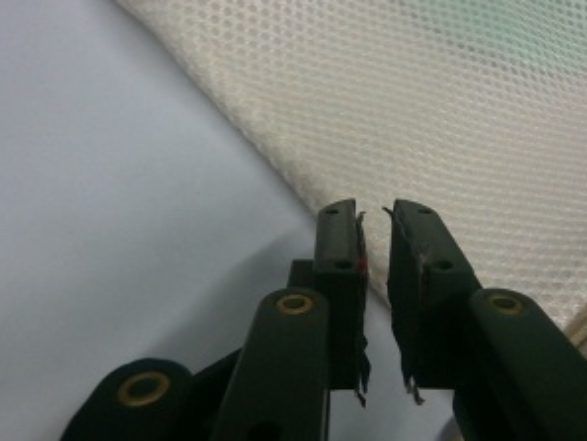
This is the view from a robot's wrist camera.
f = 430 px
- nearest to cam (the point at (182, 159)|the point at (554, 424)): The point at (554, 424).
- camera range to the point at (250, 210): 131 mm.
- the point at (443, 214) depth estimate: 131 mm.
- the point at (378, 356) camera depth: 114 mm.
- the point at (159, 115) depth from viewpoint: 144 mm.
